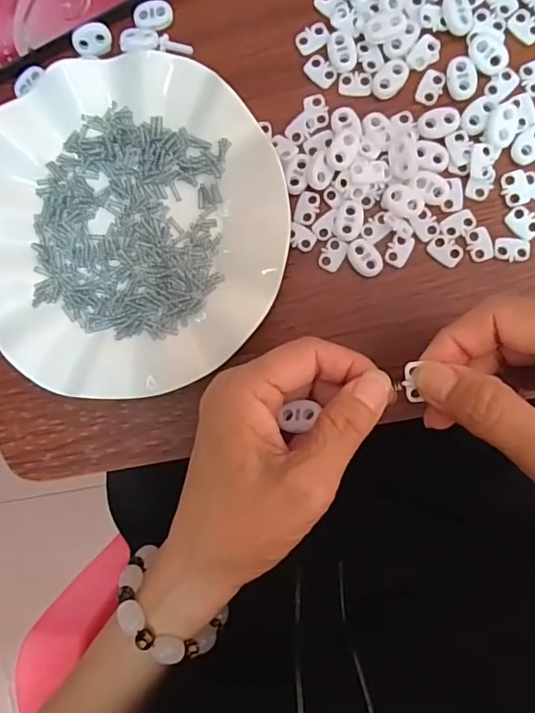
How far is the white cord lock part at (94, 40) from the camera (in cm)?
30.8
